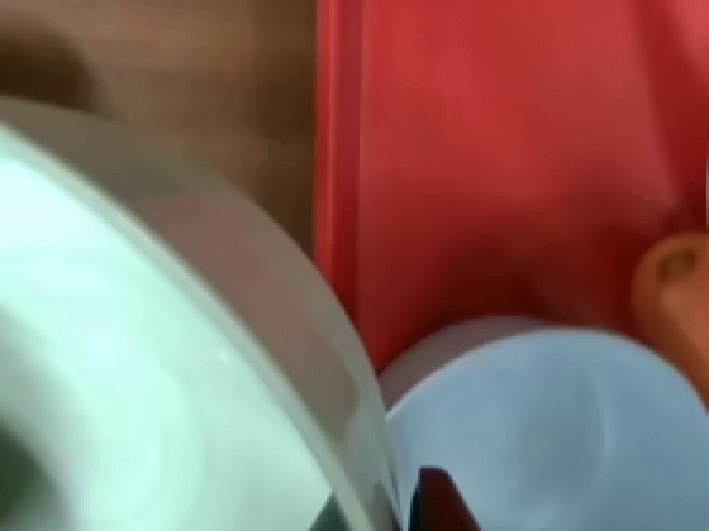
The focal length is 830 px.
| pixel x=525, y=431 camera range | 10.7 in |
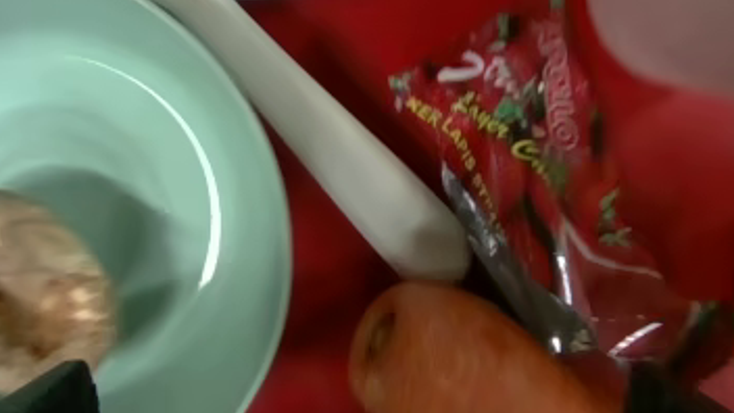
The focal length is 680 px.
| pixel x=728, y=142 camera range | 8.0 in |
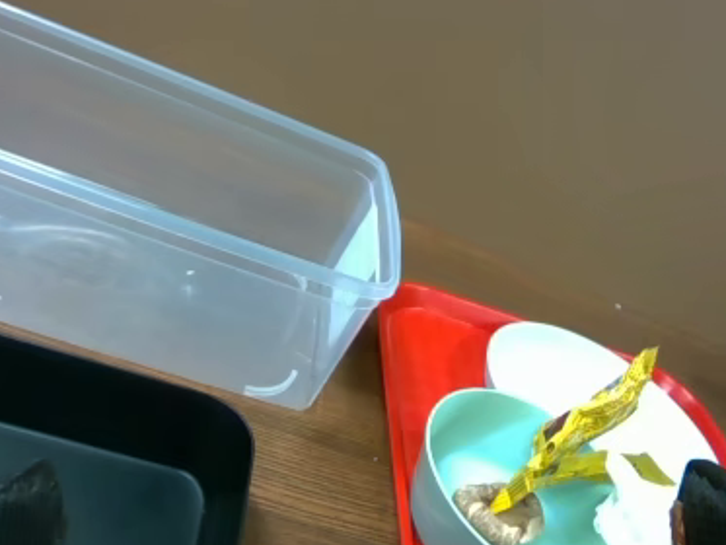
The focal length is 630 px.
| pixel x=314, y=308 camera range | 11.9 in |
